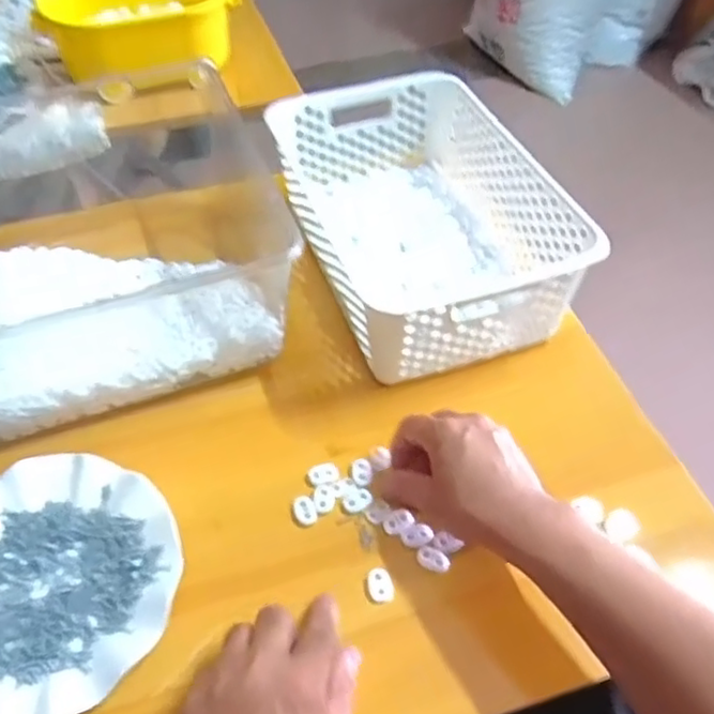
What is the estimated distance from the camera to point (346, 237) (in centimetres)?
67.6

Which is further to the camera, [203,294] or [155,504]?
[203,294]

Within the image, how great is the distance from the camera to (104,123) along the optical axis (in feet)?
2.868

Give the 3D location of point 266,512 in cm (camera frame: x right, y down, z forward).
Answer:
(-6.8, 11.6, 52.1)

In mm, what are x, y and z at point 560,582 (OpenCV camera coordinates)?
(115, 128, 395)

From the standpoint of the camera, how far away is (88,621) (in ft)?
1.504

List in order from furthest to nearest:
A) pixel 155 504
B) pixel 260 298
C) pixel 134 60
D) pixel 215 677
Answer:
pixel 134 60 > pixel 260 298 > pixel 155 504 > pixel 215 677

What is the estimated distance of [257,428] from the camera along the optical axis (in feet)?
1.865

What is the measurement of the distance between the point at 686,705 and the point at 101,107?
88.1cm

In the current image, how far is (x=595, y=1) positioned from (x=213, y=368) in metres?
1.670

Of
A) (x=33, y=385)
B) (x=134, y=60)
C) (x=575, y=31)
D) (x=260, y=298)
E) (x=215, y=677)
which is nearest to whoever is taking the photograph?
(x=215, y=677)

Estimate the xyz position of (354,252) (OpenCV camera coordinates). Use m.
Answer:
(-0.002, -0.100, 0.661)

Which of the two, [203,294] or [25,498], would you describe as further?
[203,294]

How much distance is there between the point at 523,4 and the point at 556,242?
1.416 meters

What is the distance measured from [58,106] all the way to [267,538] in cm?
66.1

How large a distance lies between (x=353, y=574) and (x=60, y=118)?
0.690 meters

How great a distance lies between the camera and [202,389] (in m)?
0.598

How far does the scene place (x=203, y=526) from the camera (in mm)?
514

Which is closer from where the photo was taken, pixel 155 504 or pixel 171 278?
pixel 155 504

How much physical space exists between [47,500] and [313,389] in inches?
8.83

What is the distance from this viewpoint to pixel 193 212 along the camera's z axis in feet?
2.426

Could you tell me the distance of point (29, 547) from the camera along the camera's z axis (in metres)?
0.489

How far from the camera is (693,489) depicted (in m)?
0.532
